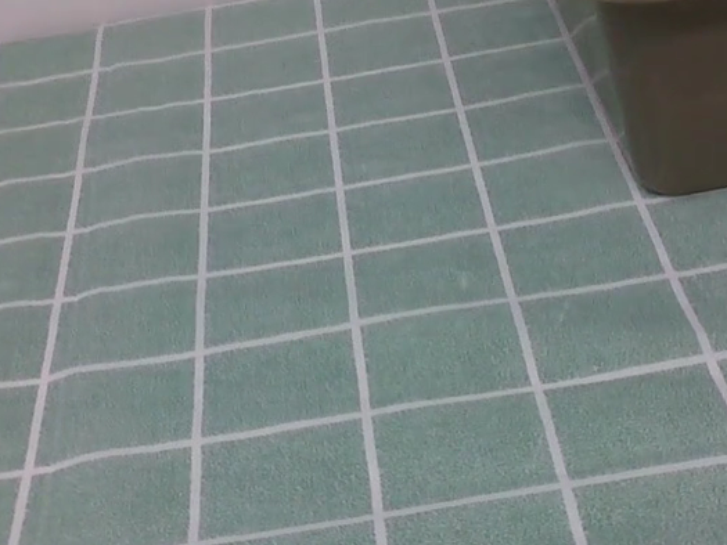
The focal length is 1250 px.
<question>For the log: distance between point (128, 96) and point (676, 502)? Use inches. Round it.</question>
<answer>11</answer>
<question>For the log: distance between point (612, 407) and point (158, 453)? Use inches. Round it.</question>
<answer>5</answer>
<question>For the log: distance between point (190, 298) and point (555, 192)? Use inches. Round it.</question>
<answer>5</answer>
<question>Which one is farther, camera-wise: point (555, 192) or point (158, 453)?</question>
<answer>point (555, 192)</answer>
